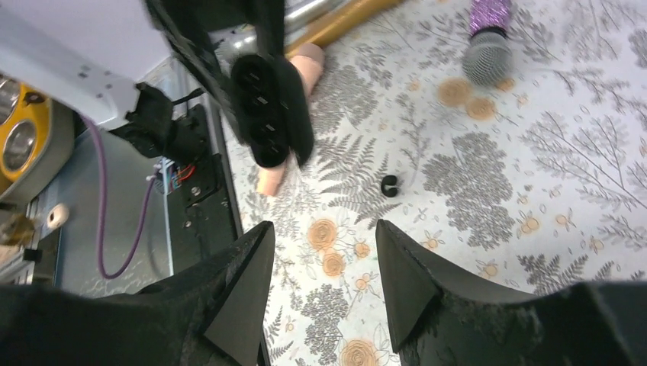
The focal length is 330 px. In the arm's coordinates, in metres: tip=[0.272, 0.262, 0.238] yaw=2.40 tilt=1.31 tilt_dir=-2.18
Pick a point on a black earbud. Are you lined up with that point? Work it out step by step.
Black earbud: at (390, 185)
Going straight down, the gripper lands at: (425, 283)
Offset right in the image: about -0.028 m
Offset up in the image: about 0.114 m
Image right, in the arm's axes = (cos(yaw), sin(yaw)) = (cos(2.40), sin(2.40)) = (-0.737, 0.675)
Image up, in the arm's axes = (-sin(yaw), cos(yaw)) = (-0.675, -0.737)
Move = offset right * image right + offset up * image up = -0.028 * (-0.737, 0.675) + 0.114 * (-0.675, -0.737) = (-0.056, -0.103) m
New position = tip + move = (0.272, 0.262) + (-0.056, -0.103) = (0.216, 0.159) m
Length of the move = sqrt((-0.056)^2 + (-0.103)^2) = 0.117 m
Lined up (within 0.02 m)? 0.117 >= 0.02, so no
